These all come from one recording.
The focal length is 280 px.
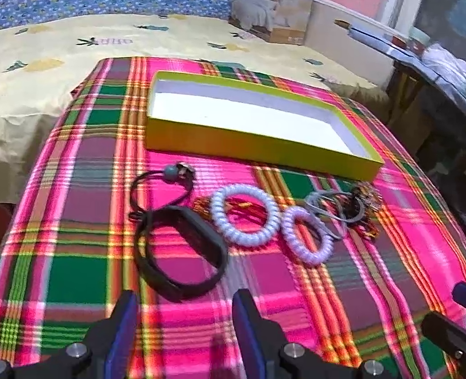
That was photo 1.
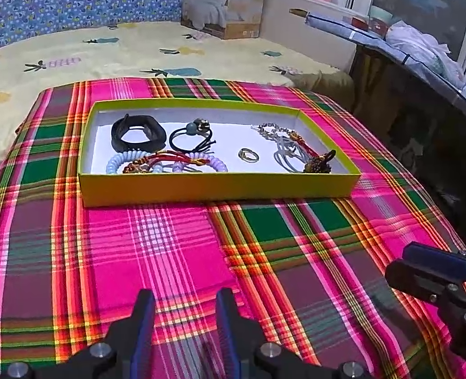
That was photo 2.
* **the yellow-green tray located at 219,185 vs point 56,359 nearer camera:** Point 56,359
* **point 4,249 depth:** 15.1 cm
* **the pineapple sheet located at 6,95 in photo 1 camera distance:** 40.4 cm
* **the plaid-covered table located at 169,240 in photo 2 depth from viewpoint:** 20.0 cm
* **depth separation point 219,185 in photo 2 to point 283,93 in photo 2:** 30.2 cm
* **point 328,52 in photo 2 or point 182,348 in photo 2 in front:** Point 182,348 in photo 2
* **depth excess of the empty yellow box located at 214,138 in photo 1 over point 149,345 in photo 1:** 13.0 cm
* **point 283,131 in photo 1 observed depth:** 35.7 cm
